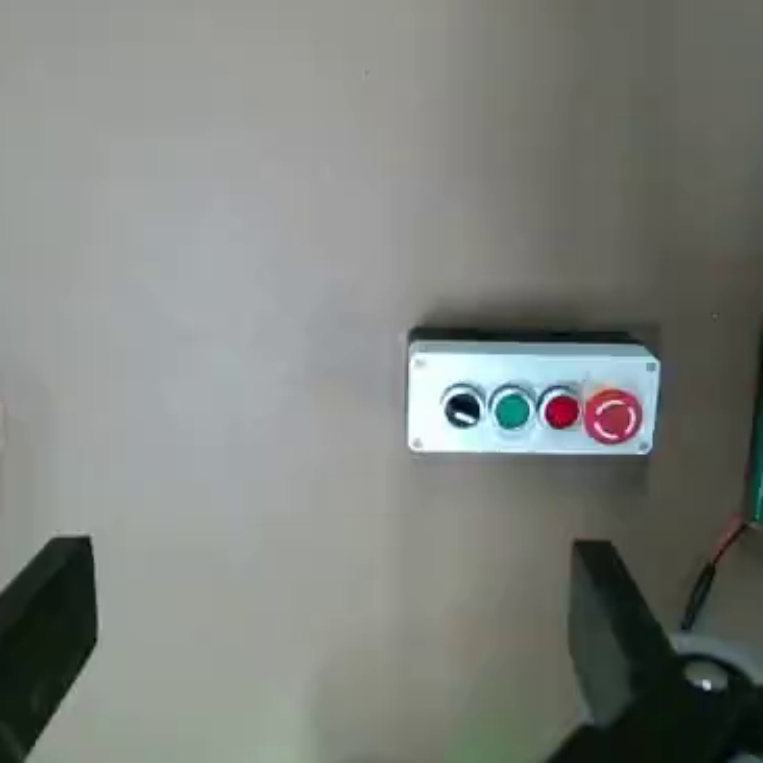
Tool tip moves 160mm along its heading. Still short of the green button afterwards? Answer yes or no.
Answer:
Yes
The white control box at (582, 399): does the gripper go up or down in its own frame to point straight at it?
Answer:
down
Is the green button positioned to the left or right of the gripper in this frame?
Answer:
right
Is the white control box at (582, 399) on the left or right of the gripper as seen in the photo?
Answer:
right
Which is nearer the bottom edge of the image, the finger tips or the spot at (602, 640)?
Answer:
The spot at (602, 640)
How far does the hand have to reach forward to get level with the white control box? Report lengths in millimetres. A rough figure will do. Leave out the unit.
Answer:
389
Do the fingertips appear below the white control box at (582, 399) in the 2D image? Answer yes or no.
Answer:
Yes
